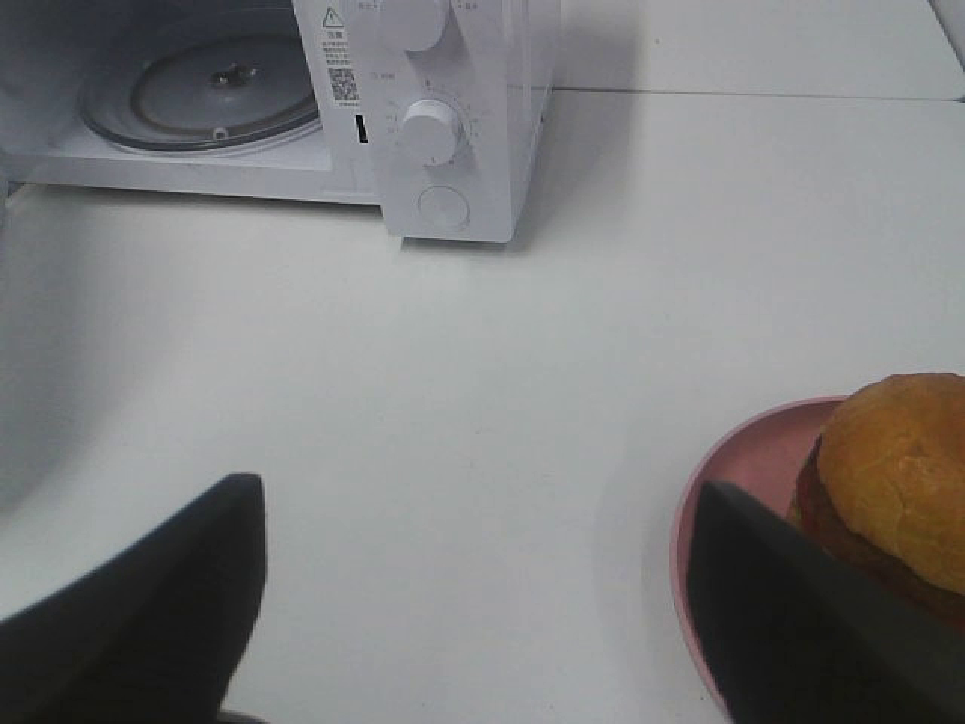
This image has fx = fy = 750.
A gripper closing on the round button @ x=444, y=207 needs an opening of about 34 millimeters.
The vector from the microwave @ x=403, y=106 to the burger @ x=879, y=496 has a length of 335 millimeters.
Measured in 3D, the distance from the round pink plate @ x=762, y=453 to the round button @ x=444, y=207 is 258 millimeters.
